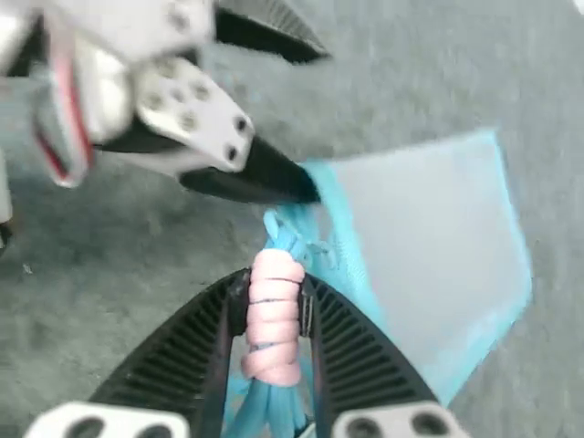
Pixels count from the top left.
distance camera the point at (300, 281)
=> 13.5 cm from the camera.
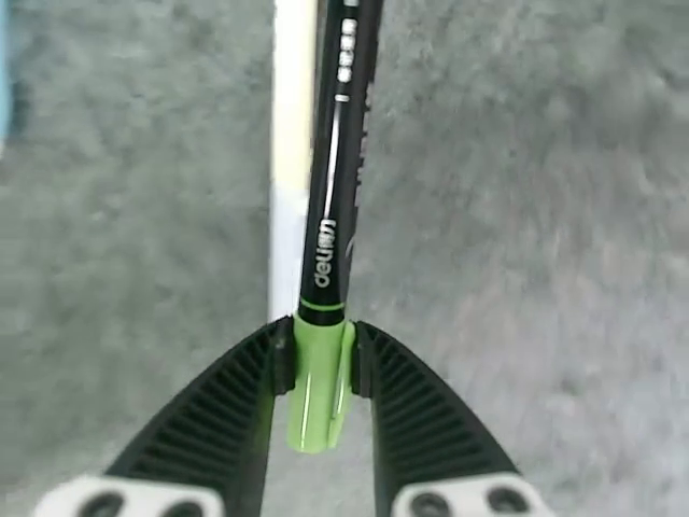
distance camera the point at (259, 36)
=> 15.2 cm from the camera.
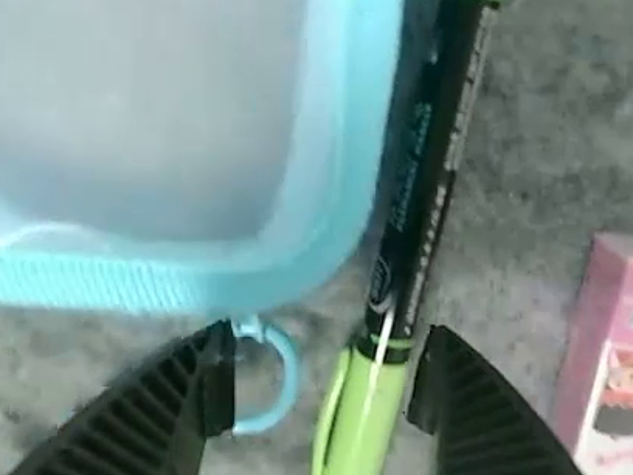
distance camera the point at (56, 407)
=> 15.7 cm from the camera.
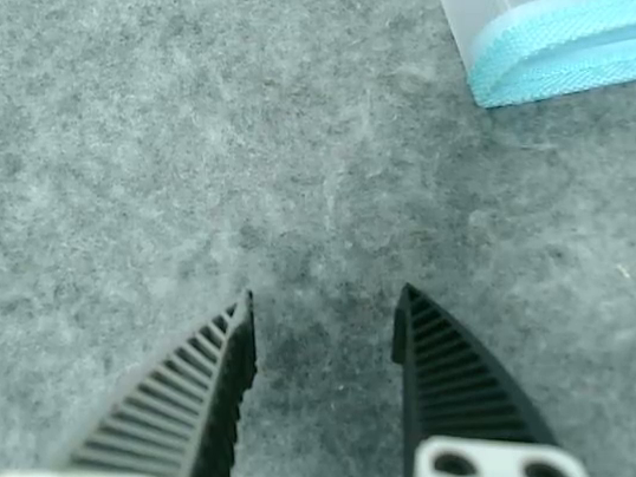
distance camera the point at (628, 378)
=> 14.4 cm from the camera.
